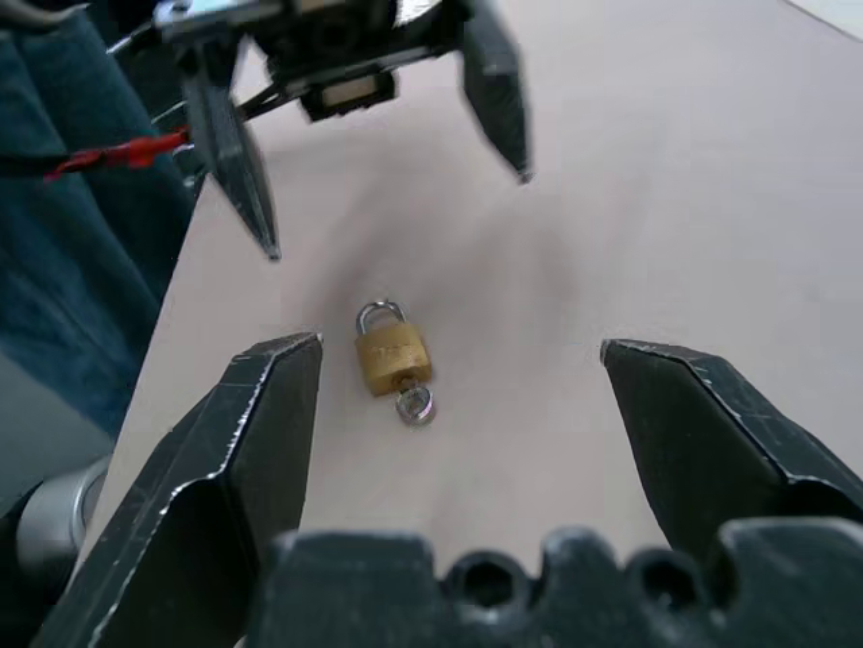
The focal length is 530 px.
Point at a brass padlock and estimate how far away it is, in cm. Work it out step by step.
Position in the image: (394, 357)
Edges: (359, 355), (420, 335)
Size in the image = √((420 - 359)² + (355 - 335)²) = 64 px
True size ≈ 2.5 cm
Distance = focal length · true size / size in the image = 530 · 2.5 / 64 = 20.7 cm
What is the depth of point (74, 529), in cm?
28.9
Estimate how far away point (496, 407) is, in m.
0.188
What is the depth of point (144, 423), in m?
0.218
